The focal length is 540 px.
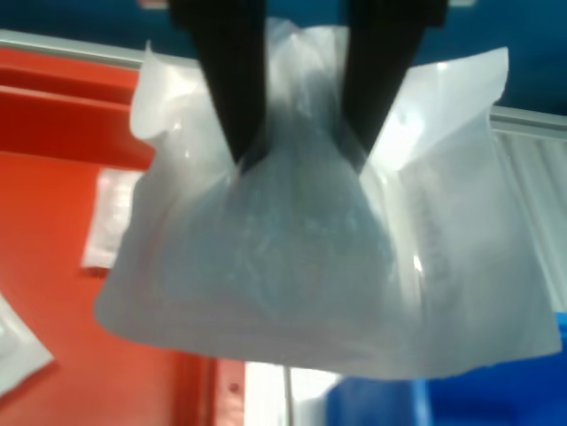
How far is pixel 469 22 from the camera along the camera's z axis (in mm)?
561

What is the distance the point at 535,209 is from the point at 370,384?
0.963 ft

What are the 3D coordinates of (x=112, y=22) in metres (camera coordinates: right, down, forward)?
(-0.154, -0.166, 0.490)

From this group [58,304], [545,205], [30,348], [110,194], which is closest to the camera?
[30,348]

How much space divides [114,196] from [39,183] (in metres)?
0.061

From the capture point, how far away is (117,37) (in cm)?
50.2

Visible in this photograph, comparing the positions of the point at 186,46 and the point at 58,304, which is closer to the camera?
the point at 58,304

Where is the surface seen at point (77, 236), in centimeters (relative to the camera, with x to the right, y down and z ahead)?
(-13.7, 1.9, 36.1)

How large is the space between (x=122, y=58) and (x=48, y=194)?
14.4 cm

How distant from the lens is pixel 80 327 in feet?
1.087

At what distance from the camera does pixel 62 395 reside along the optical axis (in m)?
0.309

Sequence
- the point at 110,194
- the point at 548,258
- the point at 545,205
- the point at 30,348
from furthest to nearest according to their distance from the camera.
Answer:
the point at 545,205, the point at 548,258, the point at 110,194, the point at 30,348

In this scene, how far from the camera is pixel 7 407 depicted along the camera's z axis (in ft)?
0.979

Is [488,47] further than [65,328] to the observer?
Yes

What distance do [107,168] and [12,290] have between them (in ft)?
0.348

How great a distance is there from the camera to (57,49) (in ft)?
1.447

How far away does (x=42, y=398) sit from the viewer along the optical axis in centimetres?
30.6

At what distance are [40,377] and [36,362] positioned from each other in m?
0.012

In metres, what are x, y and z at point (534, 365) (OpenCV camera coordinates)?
(0.141, 0.088, 0.306)

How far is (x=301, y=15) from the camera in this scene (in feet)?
1.740

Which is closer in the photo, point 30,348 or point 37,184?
point 30,348

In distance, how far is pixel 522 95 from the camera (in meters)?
0.653

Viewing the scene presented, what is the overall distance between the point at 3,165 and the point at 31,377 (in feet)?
0.490
